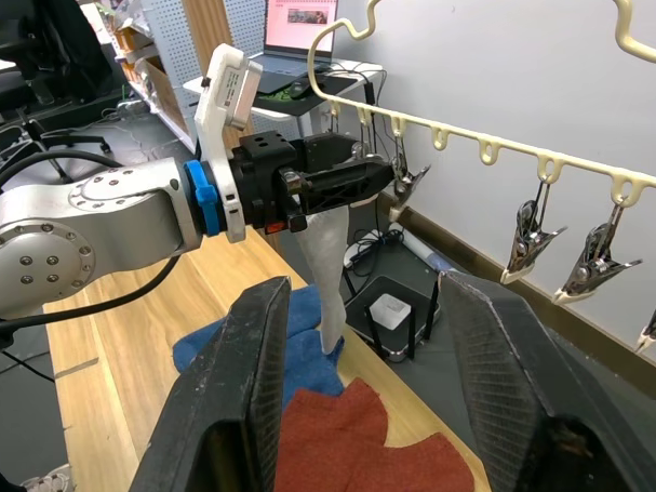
From where this photo was taken, how far away is the spot at pixel (147, 204)?
22.9 centimeters.
What's the 3D distance the spot at pixel (360, 76) to the spot at pixel (242, 256)?
78.1 centimeters.
Along the viewing direction, how far away is the spot at pixel (144, 329)?
48.7 centimeters.
Compute the depth of the spot at pixel (242, 256) in camera coordinates.
57.7 centimeters.
Depth estimate for the spot at pixel (237, 351), please.
6.9 centimeters.
depth from camera for the spot at pixel (494, 317)
7.4 centimeters.
